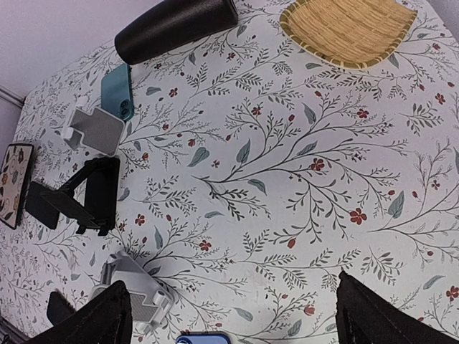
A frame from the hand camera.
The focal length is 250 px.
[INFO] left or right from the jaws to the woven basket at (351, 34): Right.
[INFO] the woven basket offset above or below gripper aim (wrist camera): Up: 6 in.
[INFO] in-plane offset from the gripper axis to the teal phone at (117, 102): Left: 8 in / up: 1 in.
